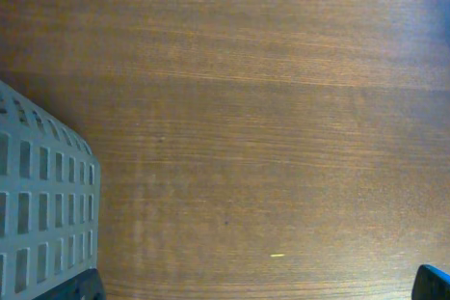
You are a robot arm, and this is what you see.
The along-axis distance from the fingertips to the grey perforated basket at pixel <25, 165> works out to 11.2 centimeters.
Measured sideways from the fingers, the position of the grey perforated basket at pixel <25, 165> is 15.3 centimeters to the left.
